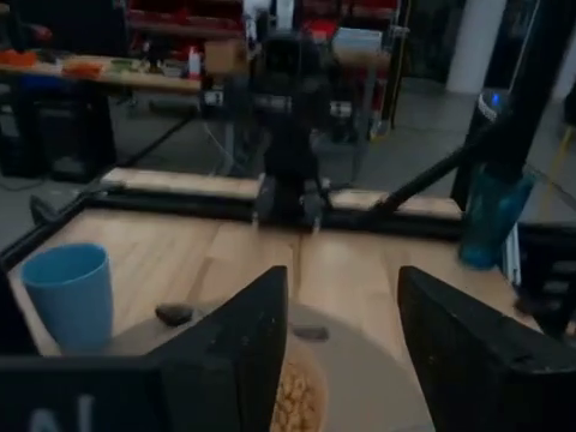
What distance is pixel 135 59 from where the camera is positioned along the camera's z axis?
3385 mm

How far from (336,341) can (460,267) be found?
0.943 feet

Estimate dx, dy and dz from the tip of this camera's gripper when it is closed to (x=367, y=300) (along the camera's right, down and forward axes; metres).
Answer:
(0.096, 0.100, 0.436)

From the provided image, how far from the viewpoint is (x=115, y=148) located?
3.326 m

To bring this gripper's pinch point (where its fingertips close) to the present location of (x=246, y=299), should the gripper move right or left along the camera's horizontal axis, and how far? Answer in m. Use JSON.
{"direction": "left", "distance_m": 0.026}

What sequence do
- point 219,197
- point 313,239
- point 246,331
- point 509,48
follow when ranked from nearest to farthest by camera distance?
point 246,331
point 313,239
point 219,197
point 509,48

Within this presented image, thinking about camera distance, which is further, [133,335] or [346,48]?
[346,48]

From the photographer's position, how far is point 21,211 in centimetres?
248.4

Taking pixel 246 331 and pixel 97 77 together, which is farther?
pixel 97 77

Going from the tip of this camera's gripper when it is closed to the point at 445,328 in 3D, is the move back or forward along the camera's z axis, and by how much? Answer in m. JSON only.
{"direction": "back", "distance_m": 0.033}

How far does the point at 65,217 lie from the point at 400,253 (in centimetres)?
57.1

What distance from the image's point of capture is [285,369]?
0.369 m

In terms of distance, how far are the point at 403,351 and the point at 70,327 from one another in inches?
14.56

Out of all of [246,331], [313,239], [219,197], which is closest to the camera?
[246,331]

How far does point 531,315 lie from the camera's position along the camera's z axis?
0.527 m

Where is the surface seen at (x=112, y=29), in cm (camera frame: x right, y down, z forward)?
(-171.5, -182.7, 392.2)

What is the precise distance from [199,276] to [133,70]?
2.900m

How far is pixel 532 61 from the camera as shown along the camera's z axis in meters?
0.546

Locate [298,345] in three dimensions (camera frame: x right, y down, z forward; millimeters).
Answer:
(10, 124, 371)

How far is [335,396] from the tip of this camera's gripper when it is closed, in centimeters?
34.0

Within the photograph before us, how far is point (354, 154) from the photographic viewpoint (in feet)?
11.069

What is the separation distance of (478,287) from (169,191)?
1.947 ft

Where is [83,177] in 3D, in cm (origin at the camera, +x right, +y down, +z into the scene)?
(-146.4, -27.9, 288.5)

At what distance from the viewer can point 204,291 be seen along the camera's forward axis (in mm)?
548

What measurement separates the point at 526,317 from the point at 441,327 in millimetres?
554

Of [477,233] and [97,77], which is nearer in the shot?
[477,233]

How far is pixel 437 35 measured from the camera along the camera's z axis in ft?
16.452
